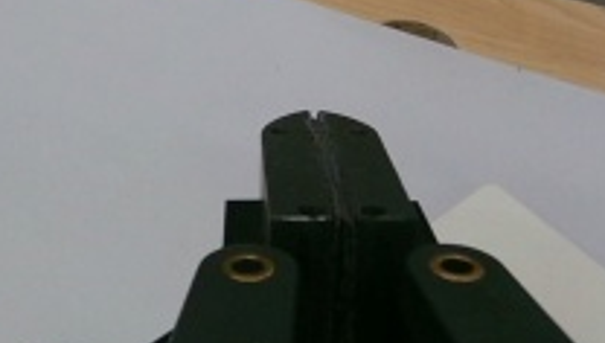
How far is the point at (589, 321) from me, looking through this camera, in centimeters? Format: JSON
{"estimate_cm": 17.6}
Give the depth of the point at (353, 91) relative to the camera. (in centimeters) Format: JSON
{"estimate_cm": 26.6}
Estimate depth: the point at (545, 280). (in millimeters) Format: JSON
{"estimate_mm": 184}
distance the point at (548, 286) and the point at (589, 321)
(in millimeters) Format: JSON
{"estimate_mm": 13}
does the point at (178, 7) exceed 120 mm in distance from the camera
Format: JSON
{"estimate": true}
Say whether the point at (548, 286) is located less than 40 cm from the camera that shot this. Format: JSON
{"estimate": true}
